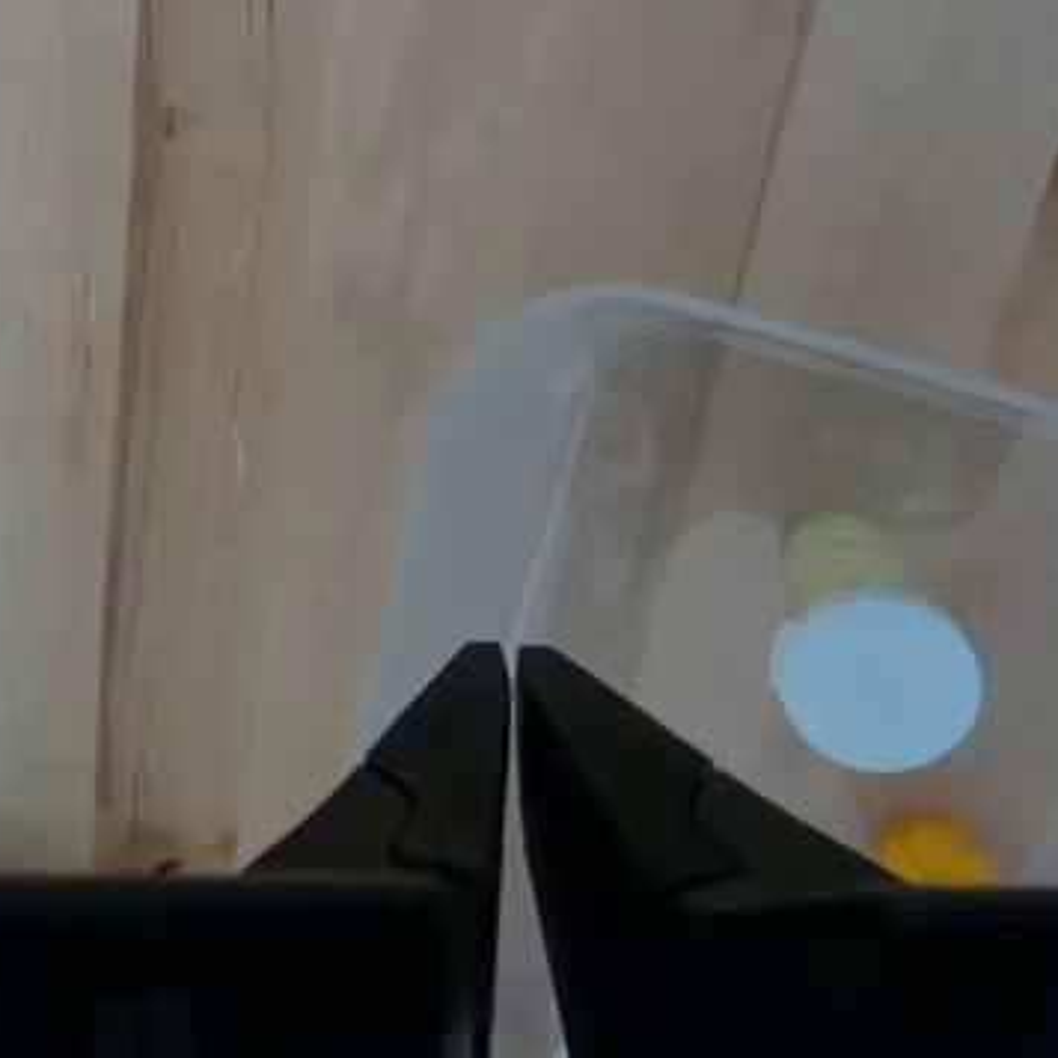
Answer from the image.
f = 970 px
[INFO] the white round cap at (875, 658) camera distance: 13.8 cm
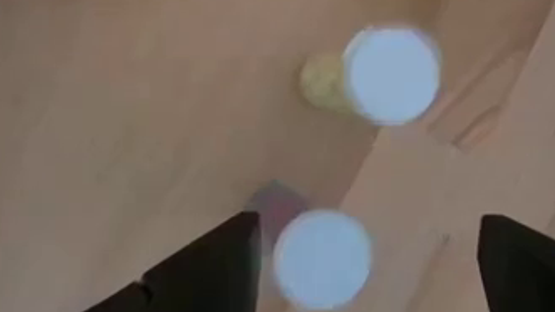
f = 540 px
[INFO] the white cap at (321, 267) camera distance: 14.6 cm
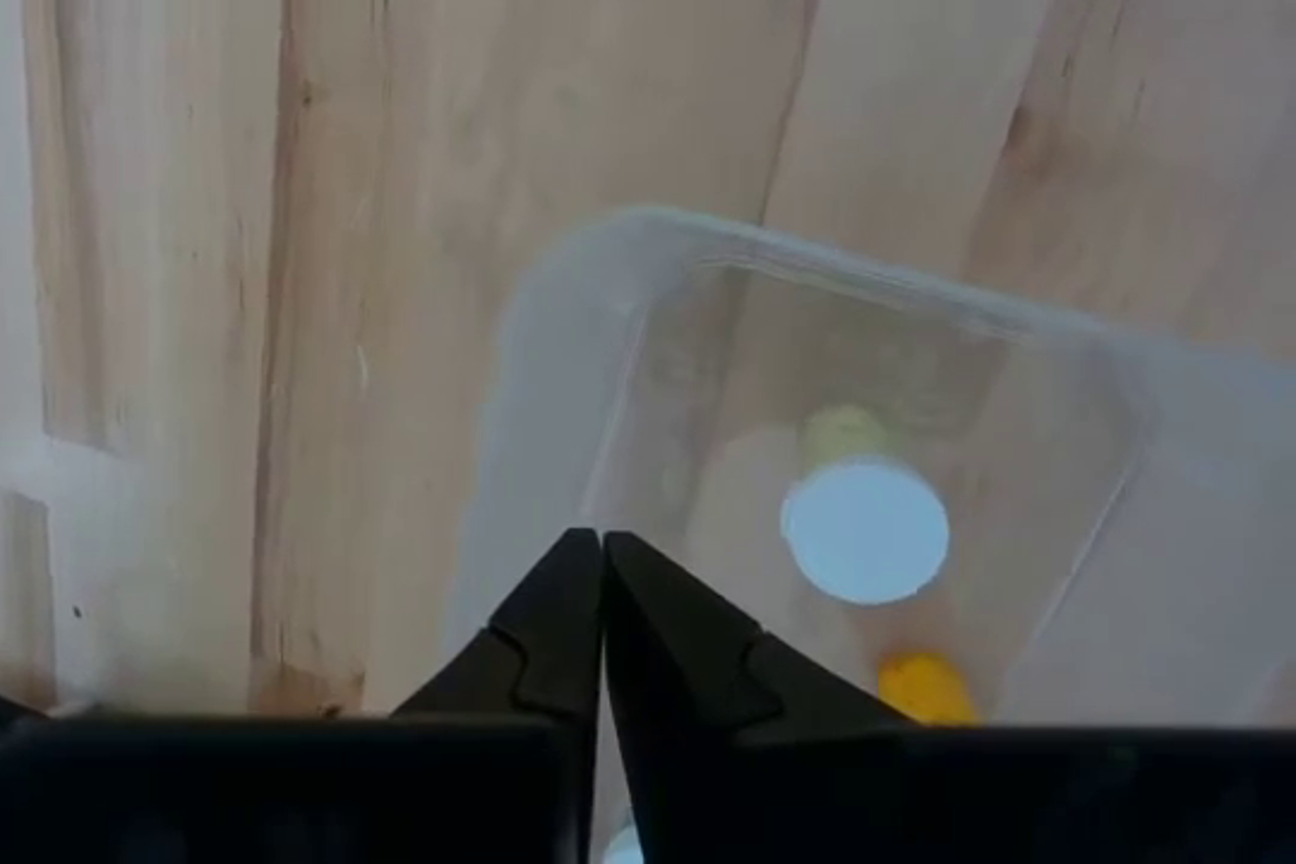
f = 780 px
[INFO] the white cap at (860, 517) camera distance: 13.9 cm
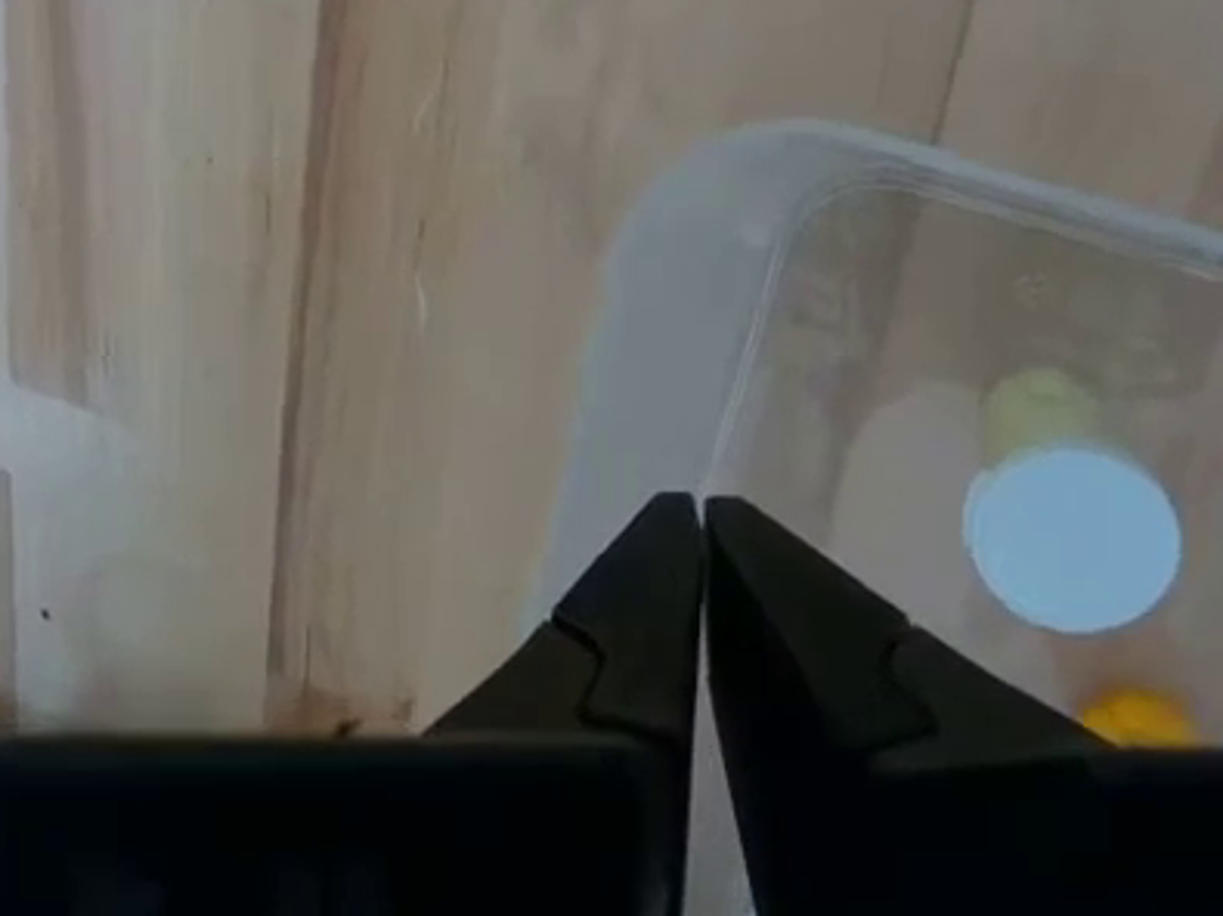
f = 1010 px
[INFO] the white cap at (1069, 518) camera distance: 14.0 cm
